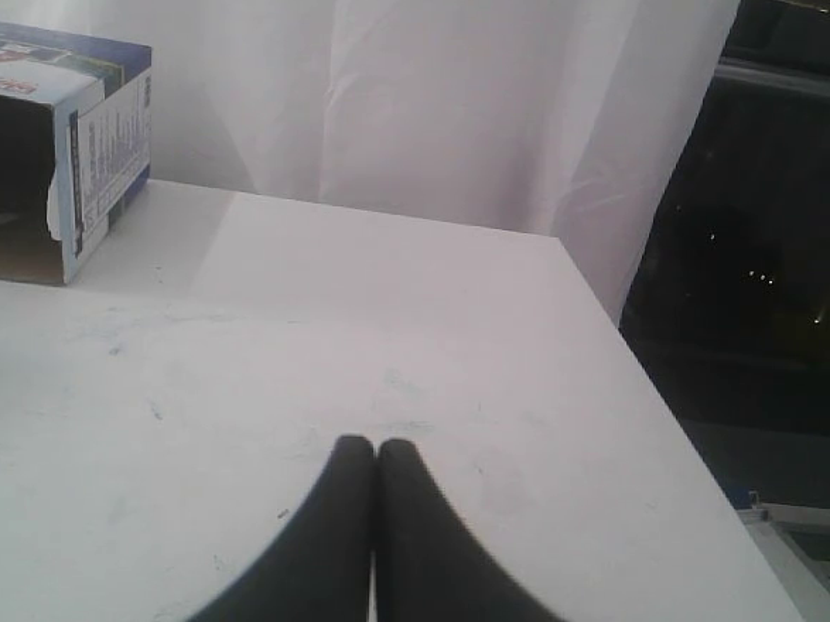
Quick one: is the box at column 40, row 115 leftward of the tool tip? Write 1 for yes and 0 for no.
1
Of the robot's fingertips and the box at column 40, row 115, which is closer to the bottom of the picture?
the robot's fingertips
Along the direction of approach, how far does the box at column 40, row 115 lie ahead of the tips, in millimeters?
361mm
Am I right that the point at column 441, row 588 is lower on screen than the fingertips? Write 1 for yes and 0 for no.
1
